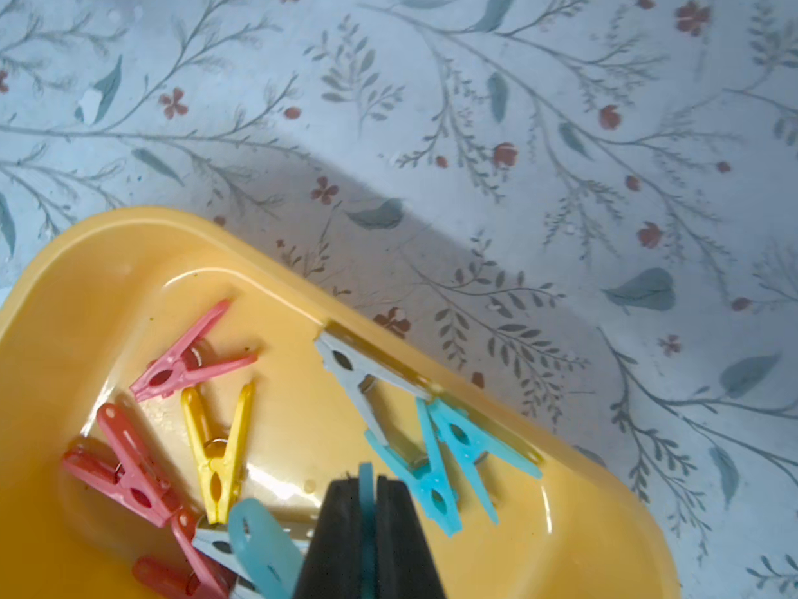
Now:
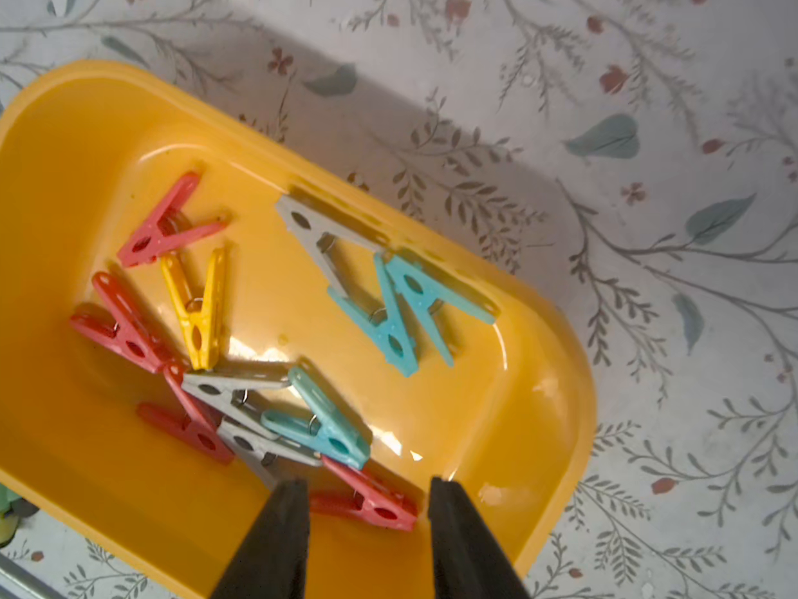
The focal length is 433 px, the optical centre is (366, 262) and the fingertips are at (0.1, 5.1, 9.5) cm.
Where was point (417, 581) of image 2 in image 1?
out of view
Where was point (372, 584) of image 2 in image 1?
out of view
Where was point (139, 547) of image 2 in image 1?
out of view
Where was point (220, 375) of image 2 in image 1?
[238, 530]
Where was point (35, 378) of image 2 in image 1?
[15, 534]
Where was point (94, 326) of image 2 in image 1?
[92, 468]
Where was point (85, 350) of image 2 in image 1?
[79, 496]
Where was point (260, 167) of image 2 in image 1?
[299, 301]
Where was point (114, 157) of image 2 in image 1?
[140, 279]
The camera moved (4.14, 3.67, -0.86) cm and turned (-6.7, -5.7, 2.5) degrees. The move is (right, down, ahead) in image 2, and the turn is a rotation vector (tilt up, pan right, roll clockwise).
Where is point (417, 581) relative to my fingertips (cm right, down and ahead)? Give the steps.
Match in image 1: out of view, so can't triangulate
Depth ≈ 21.1 cm
Right of the camera ≈ 2.5 cm
Down from the camera ≈ 14.6 cm
From the fingertips = (right, down, depth) - fingertips = (2.5, 14.6, 21.1) - (0.1, 5.1, 9.5) = (2.4, 9.5, 11.6) cm
Between the fingers? no
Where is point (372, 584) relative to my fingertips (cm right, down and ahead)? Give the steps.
Match in image 1: out of view, so can't triangulate
Depth ≈ 20.8 cm
Right of the camera ≈ 0.3 cm
Down from the camera ≈ 14.5 cm
From the fingertips = (right, down, depth) - fingertips = (0.3, 14.5, 20.8) - (0.1, 5.1, 9.5) = (0.2, 9.4, 11.3) cm
Between the fingers? no
